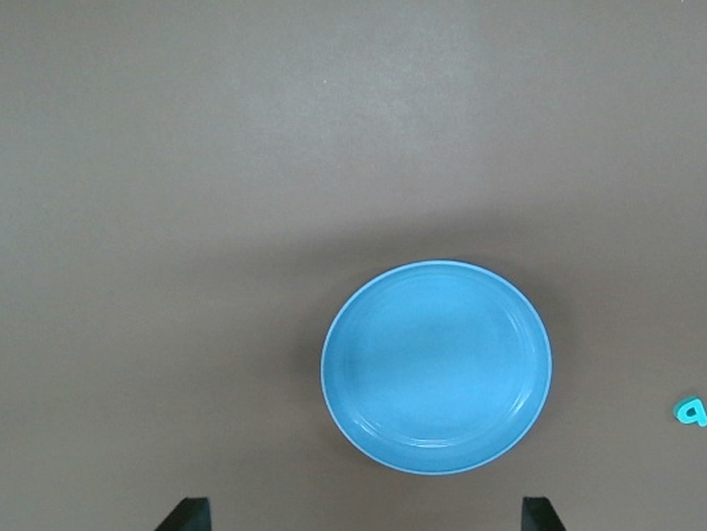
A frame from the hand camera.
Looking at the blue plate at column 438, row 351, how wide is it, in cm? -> 19.7
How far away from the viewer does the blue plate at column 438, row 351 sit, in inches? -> 18.4
